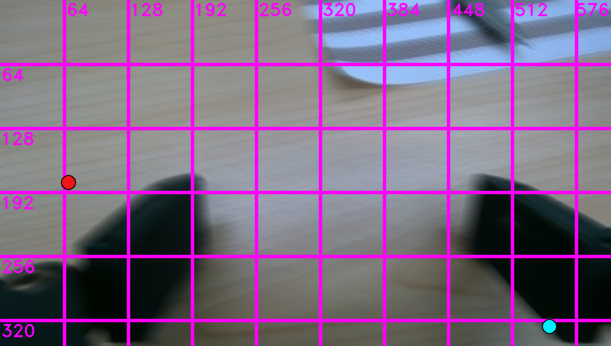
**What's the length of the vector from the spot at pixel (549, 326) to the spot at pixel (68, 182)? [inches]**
The distance is about 5.7 inches.

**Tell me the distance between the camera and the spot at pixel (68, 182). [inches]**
The camera is 4.3 inches from the spot at pixel (68, 182).

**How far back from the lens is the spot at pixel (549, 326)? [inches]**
2.6 inches or so.

